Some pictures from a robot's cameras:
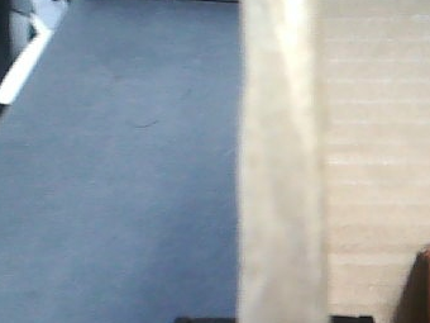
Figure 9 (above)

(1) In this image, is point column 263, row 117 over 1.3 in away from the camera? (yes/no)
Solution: yes
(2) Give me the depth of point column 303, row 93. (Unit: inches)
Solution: about 2.9 in
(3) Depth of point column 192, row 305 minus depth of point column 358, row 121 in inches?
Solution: about 11.7 in
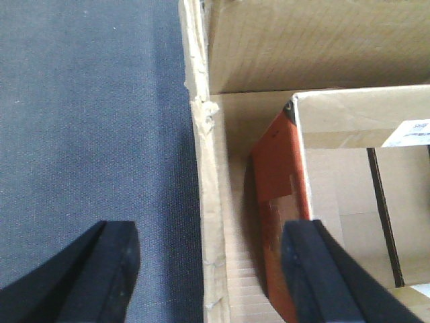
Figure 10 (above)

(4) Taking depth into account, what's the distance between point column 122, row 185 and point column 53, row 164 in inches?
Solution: about 2.9 in
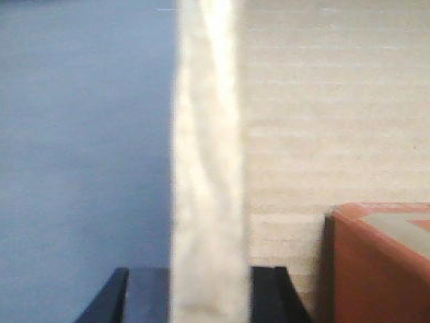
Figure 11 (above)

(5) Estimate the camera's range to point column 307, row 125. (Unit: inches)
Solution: about 9.7 in
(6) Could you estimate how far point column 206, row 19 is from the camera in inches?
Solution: about 3.1 in
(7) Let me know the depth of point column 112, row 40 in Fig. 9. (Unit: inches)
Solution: about 33.5 in
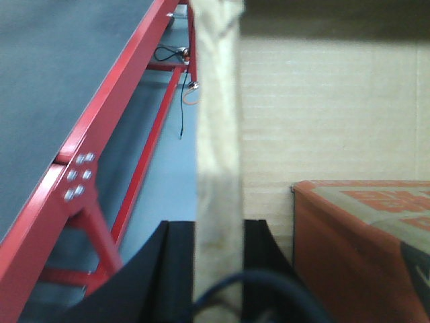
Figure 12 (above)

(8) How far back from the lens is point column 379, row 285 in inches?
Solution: about 7.1 in
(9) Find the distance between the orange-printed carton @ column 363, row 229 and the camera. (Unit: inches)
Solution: about 7.5 in
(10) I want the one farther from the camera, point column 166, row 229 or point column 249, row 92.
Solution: point column 249, row 92
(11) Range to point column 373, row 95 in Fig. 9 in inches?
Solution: about 9.6 in
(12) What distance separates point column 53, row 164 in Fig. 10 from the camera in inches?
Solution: about 13.1 in
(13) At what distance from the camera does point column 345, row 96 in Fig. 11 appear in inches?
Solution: about 9.8 in
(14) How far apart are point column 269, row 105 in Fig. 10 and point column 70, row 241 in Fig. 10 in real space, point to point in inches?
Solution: about 9.2 in
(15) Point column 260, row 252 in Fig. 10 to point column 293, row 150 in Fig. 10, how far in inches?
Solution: about 6.2 in
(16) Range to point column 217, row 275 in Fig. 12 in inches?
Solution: about 3.0 in
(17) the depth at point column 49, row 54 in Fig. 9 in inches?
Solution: about 33.0 in
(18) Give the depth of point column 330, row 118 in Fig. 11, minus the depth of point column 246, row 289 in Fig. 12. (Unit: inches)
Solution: 6.7 in
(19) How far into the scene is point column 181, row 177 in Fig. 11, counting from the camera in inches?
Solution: about 3.2 in
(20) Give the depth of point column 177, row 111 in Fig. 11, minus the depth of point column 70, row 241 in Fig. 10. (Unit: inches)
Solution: -8.9 in
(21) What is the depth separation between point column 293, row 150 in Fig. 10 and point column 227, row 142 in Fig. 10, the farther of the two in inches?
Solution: about 5.7 in
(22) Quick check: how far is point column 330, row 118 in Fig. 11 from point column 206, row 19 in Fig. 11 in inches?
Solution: about 7.0 in
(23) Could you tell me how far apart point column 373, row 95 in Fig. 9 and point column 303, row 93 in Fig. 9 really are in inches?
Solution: about 7.0 in
